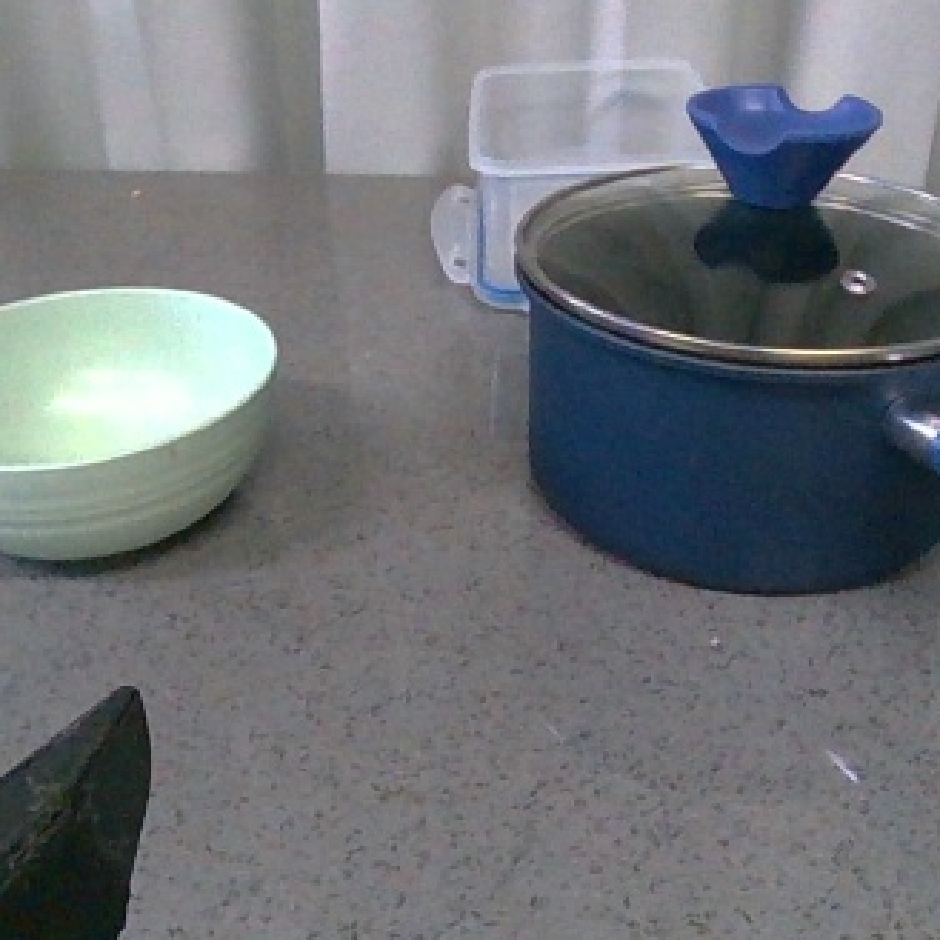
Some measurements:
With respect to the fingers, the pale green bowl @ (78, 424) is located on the left.
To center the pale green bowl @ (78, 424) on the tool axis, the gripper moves 0.169 m left and 0.132 m down.
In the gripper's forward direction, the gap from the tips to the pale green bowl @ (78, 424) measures 0.304 m.
